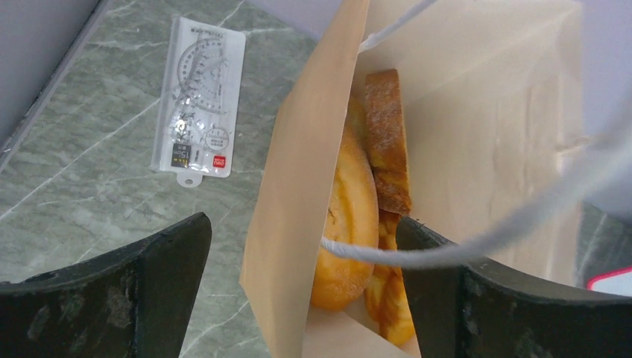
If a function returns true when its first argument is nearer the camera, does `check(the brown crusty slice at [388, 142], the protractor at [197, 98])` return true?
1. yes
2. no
1
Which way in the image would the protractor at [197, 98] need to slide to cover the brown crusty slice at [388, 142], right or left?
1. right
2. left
1
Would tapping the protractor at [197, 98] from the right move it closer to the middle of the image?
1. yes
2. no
2
